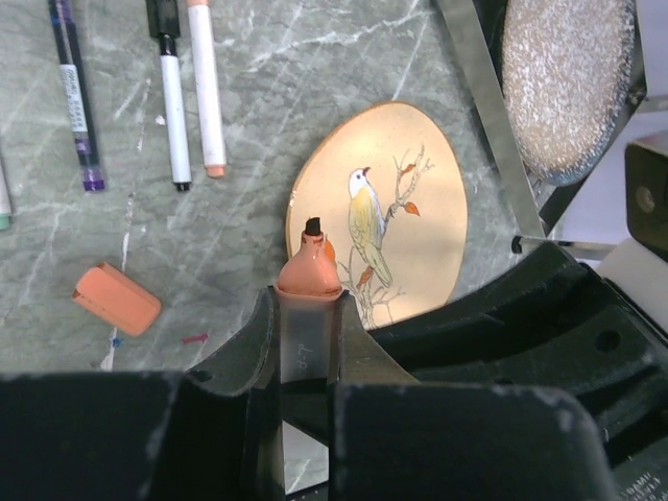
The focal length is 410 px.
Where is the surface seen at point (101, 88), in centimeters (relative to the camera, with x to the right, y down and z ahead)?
(-11.7, -8.4, 20.5)

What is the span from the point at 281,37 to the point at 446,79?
0.184 metres

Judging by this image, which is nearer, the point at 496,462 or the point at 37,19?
the point at 496,462

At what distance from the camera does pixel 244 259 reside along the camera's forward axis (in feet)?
0.886

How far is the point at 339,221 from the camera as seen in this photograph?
1.006 feet

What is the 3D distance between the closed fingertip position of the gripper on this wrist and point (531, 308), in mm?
81

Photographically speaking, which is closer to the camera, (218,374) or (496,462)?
(496,462)

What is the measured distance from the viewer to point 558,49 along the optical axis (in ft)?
1.429

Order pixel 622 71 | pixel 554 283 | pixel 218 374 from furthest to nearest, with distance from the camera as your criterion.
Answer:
pixel 622 71 > pixel 554 283 > pixel 218 374

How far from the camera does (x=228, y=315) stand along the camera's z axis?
267 mm

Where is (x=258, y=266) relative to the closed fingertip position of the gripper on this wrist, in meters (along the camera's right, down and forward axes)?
(-0.044, -0.009, 0.128)

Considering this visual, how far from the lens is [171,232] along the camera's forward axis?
237 mm

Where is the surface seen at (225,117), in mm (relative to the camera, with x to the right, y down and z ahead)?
(-65, -83, 250)

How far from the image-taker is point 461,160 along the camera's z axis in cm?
41.5

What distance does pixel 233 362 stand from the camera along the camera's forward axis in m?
0.082

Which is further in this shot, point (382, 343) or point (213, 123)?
point (213, 123)

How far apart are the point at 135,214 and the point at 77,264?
0.038 m

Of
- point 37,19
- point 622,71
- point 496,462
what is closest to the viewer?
point 496,462

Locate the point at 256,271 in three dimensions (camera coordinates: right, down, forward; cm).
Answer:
(-5.2, 1.3, 27.7)

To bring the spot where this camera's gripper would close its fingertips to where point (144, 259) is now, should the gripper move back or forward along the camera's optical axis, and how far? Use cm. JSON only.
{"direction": "forward", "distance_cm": 8.0}

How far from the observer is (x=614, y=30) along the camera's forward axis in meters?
0.490

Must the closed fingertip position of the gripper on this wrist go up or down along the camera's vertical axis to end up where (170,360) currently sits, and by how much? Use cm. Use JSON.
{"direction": "down", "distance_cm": 4.7}

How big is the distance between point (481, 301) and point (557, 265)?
0.100 ft

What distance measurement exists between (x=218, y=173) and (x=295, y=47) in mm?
107

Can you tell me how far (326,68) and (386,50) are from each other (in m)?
0.068

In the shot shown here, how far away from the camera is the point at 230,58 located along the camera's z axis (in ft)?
0.809

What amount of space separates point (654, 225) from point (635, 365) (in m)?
0.066
